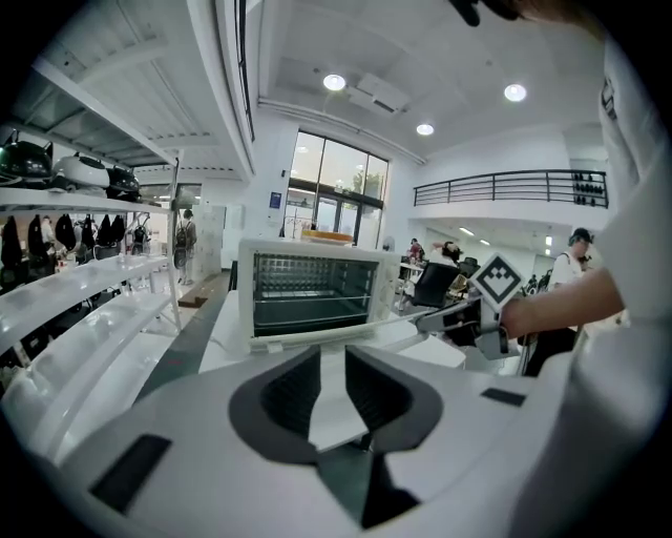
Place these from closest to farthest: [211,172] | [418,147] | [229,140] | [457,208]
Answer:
1. [229,140]
2. [211,172]
3. [457,208]
4. [418,147]

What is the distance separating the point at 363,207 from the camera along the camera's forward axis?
527.7cm

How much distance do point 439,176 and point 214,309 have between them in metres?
7.119

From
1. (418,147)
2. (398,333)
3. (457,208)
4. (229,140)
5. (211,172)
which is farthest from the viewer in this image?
(418,147)

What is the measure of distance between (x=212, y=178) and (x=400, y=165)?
6164 mm

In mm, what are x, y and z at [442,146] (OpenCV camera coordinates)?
(3917, -4421, 4157)

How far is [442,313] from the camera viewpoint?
0.224 meters

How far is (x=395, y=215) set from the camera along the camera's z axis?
17.854 ft

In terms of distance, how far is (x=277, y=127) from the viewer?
3488mm

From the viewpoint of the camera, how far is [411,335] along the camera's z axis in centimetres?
49.9

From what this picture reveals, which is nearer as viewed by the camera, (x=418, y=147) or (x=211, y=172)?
(x=211, y=172)

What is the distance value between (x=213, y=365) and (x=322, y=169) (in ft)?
17.650

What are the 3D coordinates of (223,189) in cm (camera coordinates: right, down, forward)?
(-288.5, -208.9, 339.0)

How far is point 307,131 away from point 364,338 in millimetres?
5796

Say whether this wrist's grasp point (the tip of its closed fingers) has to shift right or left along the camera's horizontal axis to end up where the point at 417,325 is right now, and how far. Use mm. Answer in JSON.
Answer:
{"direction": "right", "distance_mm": 144}

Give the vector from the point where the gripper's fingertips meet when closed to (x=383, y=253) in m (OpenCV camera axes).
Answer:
(0.130, -0.096, 0.311)

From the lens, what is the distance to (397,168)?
5.055 metres

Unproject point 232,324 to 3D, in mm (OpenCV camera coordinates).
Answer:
(-315, 172, 432)

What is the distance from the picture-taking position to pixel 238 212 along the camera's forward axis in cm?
352.8

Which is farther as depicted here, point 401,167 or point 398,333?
point 401,167

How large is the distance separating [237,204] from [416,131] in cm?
602.9

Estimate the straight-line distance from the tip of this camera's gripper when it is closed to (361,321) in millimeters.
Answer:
378

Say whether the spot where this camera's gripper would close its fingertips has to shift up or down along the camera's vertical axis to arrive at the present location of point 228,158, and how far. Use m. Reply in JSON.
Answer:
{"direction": "up", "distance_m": 2.085}

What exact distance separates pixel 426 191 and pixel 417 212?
0.870 metres

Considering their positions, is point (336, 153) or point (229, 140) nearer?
point (229, 140)

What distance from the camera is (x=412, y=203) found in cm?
559.2

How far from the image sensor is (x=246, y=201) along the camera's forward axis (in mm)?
3709
